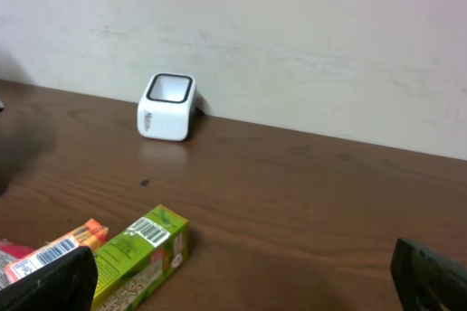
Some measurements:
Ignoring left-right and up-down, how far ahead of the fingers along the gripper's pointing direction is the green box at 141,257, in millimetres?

103 mm.

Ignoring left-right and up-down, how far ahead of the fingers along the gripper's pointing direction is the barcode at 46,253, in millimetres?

99 mm.

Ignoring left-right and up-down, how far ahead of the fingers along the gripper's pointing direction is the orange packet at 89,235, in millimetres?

122 mm.

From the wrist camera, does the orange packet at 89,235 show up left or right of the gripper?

Left.

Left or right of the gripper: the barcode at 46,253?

Left.

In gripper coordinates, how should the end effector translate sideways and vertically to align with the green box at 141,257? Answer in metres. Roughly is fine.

0.08 m left / 0.09 m down.

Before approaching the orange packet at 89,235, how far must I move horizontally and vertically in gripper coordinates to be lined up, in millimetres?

124 mm left / 85 mm down.

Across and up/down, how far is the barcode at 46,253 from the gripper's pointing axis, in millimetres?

145 mm left / 84 mm down.

